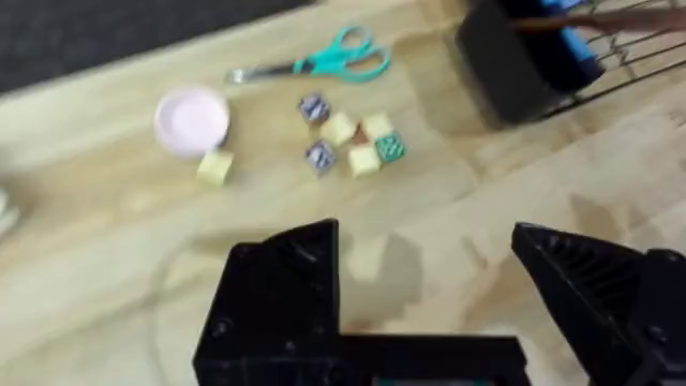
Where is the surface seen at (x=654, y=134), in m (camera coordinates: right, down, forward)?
(0.447, -0.089, 0.555)

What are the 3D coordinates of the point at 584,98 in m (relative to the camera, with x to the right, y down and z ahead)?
(0.345, -0.140, 0.551)

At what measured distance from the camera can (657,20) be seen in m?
0.327

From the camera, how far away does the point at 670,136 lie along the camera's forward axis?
55.8 cm

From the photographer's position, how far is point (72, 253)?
1.342 ft

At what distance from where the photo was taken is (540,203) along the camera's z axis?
1.653ft

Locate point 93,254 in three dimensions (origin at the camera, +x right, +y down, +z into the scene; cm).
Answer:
(-26.0, 6.1, 41.2)

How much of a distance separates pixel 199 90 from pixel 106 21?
127.4 centimetres

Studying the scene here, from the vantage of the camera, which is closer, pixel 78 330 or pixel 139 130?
pixel 78 330

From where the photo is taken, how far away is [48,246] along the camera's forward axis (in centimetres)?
40.7

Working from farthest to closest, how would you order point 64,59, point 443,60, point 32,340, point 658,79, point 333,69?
point 64,59 > point 658,79 > point 443,60 > point 333,69 > point 32,340

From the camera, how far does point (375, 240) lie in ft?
1.509

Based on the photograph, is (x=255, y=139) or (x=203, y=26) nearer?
(x=255, y=139)

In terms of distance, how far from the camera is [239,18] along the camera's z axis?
148.8 cm

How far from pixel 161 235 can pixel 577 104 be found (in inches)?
22.22

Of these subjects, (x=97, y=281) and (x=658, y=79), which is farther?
(x=658, y=79)

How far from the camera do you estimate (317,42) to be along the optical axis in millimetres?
509

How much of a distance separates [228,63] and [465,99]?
12.21 inches

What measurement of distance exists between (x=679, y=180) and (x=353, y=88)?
472 mm

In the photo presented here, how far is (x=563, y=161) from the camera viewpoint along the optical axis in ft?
1.714

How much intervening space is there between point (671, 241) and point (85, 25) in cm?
174.0

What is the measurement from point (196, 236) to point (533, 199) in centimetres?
41.5

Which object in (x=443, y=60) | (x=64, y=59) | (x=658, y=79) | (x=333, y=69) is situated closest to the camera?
(x=333, y=69)
